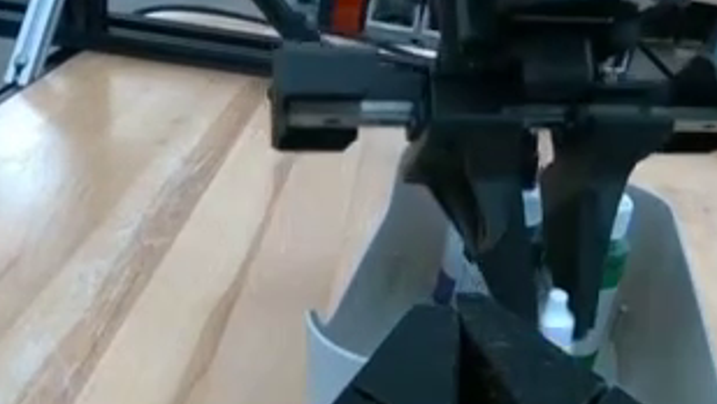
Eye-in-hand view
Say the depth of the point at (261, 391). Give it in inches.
13.1 inches
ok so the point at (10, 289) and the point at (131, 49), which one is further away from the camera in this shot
The point at (131, 49)
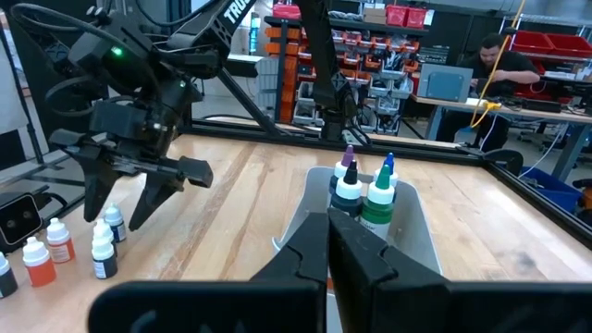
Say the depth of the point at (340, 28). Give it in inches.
83.9 inches
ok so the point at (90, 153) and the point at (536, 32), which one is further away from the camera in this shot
The point at (536, 32)
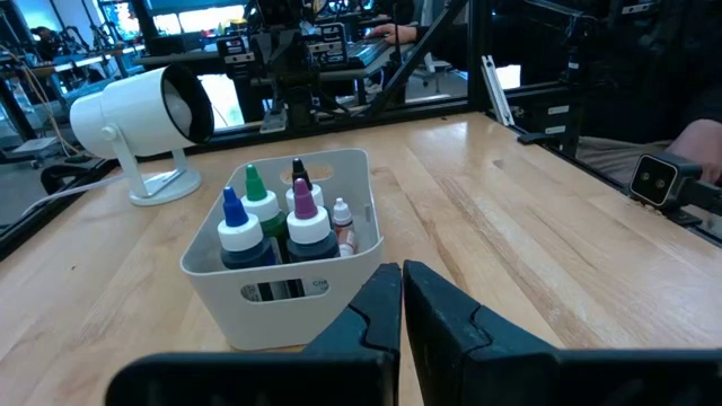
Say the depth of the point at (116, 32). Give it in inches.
154.9 inches
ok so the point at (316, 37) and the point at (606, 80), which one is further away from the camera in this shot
The point at (606, 80)
